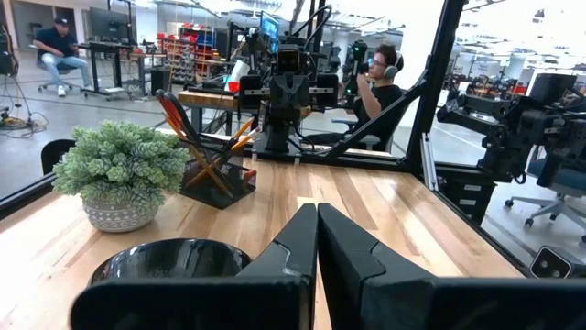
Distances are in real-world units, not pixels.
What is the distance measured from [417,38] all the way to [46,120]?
4687 mm

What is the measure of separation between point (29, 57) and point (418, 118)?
19.368ft

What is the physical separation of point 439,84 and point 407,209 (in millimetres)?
333

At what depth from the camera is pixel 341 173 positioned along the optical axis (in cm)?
72.8

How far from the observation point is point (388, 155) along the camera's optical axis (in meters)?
0.878

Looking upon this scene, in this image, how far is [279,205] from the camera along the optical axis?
534mm

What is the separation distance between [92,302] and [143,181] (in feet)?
1.210

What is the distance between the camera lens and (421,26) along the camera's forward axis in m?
3.786

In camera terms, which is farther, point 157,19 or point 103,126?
point 157,19

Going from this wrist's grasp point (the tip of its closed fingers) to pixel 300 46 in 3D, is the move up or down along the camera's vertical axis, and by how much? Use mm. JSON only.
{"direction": "up", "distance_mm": 256}

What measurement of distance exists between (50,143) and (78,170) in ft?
1.072

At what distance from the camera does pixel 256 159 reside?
739 millimetres

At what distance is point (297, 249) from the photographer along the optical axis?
0.225ft

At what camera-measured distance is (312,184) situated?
0.640 metres

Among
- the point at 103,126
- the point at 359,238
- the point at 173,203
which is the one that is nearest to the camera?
the point at 359,238

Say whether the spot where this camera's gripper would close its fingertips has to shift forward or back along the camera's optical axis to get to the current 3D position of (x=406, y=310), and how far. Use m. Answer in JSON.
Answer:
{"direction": "back", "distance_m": 0.068}

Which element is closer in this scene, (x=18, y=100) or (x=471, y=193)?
(x=471, y=193)

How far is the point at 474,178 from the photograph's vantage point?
78.6 centimetres

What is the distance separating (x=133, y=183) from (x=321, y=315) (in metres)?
0.273

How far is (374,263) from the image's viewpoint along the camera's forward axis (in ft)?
0.206

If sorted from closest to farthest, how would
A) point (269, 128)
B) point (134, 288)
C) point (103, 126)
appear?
point (134, 288), point (103, 126), point (269, 128)

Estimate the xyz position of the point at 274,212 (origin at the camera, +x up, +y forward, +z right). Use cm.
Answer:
(-7.7, 51.0, -3.5)

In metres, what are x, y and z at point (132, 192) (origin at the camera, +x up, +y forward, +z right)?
(-0.030, 0.363, -0.200)

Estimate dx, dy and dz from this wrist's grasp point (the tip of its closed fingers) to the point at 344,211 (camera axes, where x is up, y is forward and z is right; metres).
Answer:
(-0.061, 0.432, 0.081)

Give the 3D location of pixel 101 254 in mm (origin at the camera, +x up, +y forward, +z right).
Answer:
(-106, 358, -236)

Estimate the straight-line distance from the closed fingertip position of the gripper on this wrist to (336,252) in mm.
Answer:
35

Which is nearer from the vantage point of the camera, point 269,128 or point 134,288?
point 134,288
